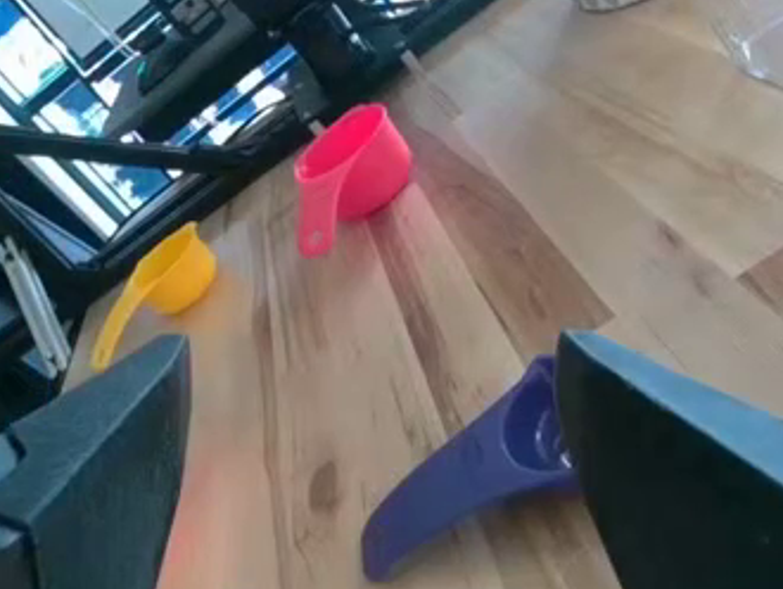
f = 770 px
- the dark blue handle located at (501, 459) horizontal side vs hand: right
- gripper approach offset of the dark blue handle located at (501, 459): 5.5 in
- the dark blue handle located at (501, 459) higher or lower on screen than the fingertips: lower
